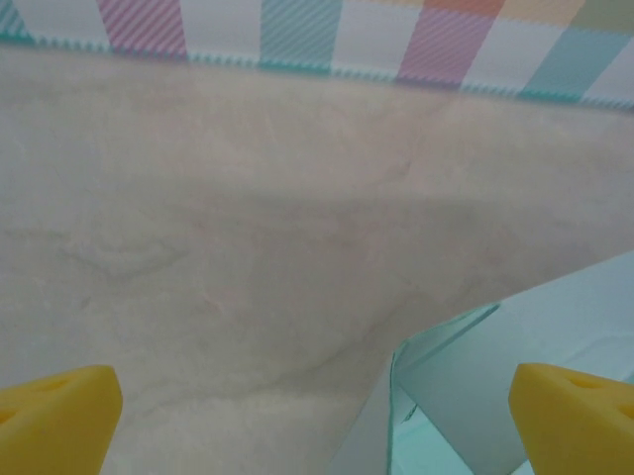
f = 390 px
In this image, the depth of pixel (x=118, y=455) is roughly 0.250m.
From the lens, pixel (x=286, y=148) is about 0.399m away.
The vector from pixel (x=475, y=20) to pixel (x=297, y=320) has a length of 0.389m.
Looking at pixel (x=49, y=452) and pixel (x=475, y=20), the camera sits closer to pixel (x=49, y=452).
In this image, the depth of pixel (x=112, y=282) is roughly 0.306m.
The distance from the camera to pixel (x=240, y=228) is 0.346m.
